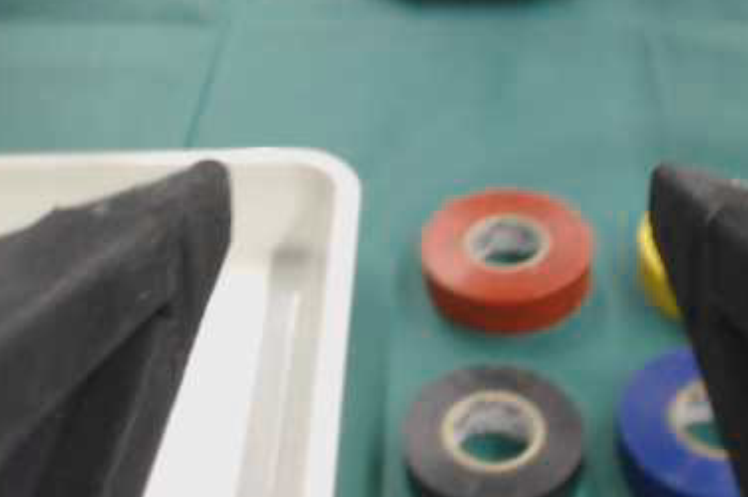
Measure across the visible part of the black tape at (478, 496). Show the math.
Physical size ≈ 6.3 cm
Edge pixels: (406, 451), (581, 451)
Size in pixels = 581 - 406 = 175 px
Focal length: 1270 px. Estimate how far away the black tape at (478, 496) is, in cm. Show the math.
Depth = focal length × physical size / size in pixels = 1270 × 6.3 / 175 = 45.7 cm
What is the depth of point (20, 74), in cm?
69.8
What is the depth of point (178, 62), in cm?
70.3
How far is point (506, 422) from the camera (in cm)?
48.0
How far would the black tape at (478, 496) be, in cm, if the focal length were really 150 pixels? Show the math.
Depth = focal length × physical size / size in pixels = 150 × 6.3 / 175 = 5.4 cm
